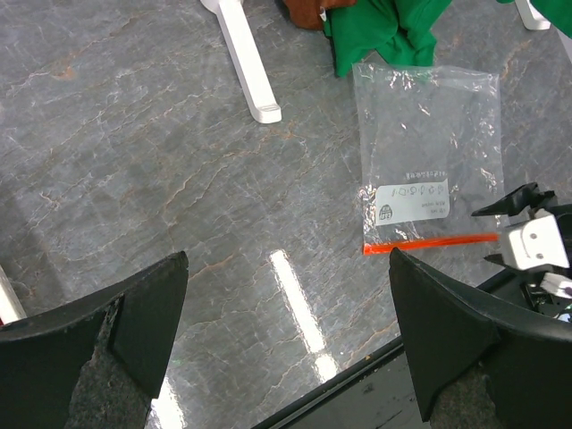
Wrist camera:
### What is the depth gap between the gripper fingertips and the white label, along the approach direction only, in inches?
10.0 inches

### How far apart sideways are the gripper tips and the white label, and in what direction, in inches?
right 7.2 inches

